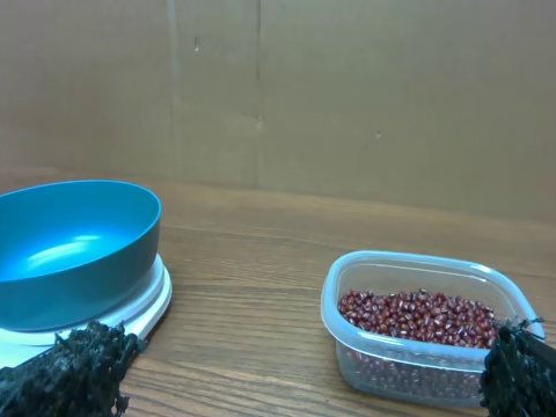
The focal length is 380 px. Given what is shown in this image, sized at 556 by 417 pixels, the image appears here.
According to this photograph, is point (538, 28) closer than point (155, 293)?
No

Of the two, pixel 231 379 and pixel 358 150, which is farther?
pixel 358 150

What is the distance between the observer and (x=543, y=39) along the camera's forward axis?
1.554ft

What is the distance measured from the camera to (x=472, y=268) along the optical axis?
1.058 feet

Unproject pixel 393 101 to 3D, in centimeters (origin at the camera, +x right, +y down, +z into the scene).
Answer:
(17.5, -16.1, 55.1)

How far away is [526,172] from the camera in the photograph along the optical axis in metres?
0.547

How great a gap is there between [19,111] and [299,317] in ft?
2.121

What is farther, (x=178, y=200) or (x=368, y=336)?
(x=178, y=200)

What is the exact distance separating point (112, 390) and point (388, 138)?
548 millimetres

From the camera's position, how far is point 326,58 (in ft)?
1.802

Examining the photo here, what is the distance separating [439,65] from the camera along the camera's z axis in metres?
0.517

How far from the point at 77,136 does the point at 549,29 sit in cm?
76.3

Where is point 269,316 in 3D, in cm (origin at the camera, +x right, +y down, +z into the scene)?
(-0.7, 10.6, 37.0)

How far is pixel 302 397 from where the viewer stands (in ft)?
0.947

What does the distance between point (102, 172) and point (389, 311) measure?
59.5 centimetres

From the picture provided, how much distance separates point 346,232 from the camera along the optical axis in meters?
0.523

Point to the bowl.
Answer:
(53,250)

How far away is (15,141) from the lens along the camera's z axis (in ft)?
2.396
